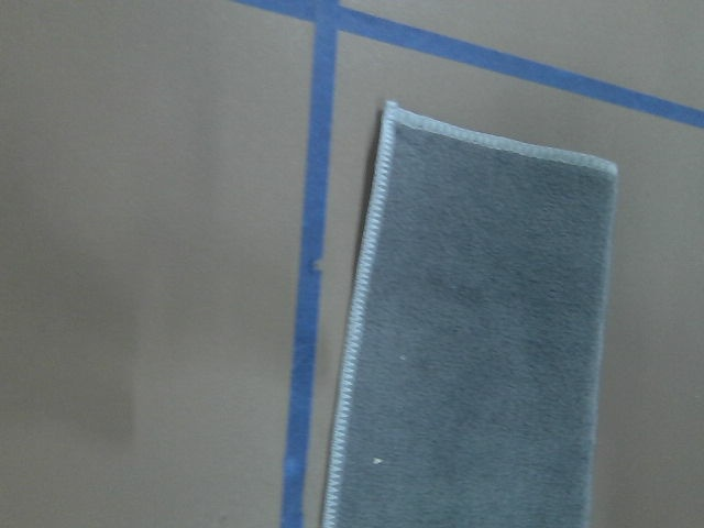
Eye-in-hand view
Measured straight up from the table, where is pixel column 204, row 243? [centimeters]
About 0.0 centimeters
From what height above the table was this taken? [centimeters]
About 20.3 centimeters
